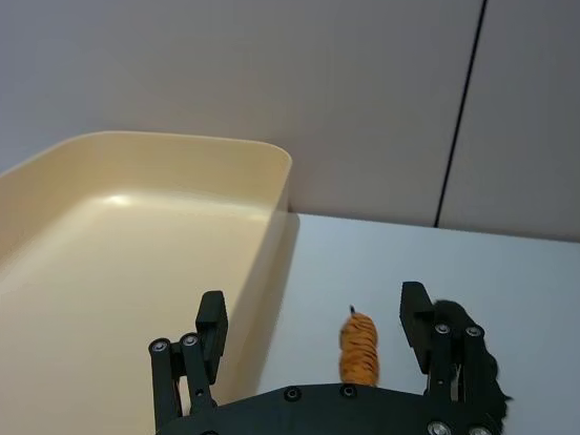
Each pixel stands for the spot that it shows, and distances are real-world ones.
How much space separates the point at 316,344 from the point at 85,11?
14.64 inches

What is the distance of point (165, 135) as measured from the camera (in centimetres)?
44.8

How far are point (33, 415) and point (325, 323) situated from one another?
213 millimetres

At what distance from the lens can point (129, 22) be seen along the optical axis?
15.42 inches

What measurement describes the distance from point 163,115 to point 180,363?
347 millimetres

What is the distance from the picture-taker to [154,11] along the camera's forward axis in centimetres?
38.1

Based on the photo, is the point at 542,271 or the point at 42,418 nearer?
the point at 42,418

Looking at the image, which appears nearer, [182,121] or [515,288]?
[515,288]

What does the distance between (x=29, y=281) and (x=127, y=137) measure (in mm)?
174

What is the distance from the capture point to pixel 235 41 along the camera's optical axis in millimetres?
383

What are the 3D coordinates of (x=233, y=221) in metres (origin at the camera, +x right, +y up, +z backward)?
(-0.060, -0.004, -0.450)

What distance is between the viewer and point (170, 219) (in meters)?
0.453

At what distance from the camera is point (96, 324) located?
1.104 ft

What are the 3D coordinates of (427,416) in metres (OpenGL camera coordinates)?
(0.035, -0.052, -0.106)

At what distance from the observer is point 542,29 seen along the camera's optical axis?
0.325 m

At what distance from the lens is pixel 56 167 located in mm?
416

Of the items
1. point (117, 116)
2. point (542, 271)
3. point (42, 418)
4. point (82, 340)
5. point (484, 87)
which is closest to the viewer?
point (42, 418)

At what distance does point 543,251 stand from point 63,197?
1.633 feet

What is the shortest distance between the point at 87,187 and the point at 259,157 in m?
0.192

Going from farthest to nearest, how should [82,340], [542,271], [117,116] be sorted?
[117,116], [542,271], [82,340]

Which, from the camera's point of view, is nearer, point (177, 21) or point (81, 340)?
point (81, 340)

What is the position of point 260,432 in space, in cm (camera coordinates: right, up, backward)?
(-0.8, -5.5, -10.5)

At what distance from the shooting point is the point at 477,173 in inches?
16.16
